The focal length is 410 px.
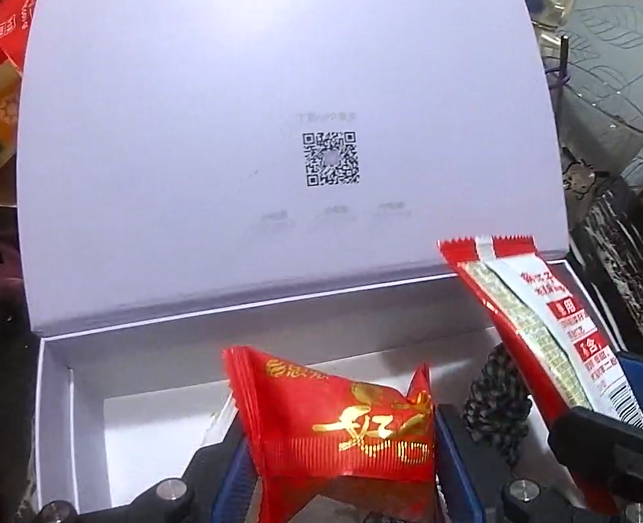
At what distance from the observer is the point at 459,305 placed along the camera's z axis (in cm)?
16.8

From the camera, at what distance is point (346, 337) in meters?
0.164

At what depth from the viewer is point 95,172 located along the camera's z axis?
0.383 feet

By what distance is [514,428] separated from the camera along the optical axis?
12.7 cm

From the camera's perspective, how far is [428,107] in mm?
144

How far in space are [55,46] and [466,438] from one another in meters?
0.184

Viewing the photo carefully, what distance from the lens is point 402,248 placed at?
142 mm

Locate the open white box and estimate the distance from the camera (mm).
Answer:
[72,388], 126 mm

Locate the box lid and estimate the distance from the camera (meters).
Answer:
[280, 56], 0.130 meters

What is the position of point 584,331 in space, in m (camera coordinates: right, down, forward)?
(0.091, 0.022, 0.118)

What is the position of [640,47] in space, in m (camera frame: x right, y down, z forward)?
(0.404, -0.298, 0.353)

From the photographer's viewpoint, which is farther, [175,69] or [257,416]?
[175,69]

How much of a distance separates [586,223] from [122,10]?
0.338 meters

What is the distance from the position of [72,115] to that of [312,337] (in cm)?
12.3

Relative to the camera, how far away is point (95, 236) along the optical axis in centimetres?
11.7

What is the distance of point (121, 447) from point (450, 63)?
208mm

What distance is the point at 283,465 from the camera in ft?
0.282

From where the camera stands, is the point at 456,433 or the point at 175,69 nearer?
the point at 456,433

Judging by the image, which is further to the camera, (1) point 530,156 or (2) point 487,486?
(1) point 530,156
